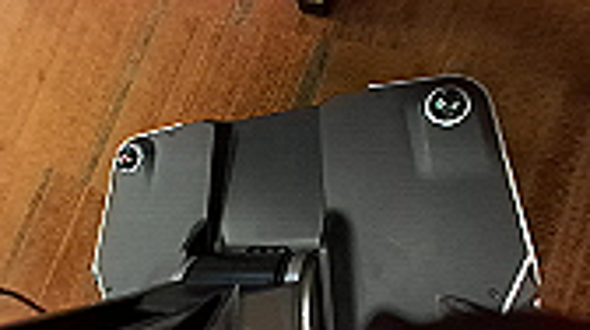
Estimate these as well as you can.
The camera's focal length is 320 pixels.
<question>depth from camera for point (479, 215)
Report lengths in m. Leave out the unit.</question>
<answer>0.366</answer>
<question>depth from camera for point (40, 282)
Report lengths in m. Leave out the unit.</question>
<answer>0.963</answer>
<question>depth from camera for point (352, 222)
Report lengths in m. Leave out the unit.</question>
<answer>0.403</answer>
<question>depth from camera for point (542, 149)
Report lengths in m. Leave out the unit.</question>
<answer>0.607</answer>
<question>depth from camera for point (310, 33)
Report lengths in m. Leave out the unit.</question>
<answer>0.818</answer>
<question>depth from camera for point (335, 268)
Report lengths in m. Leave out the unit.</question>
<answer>0.387</answer>
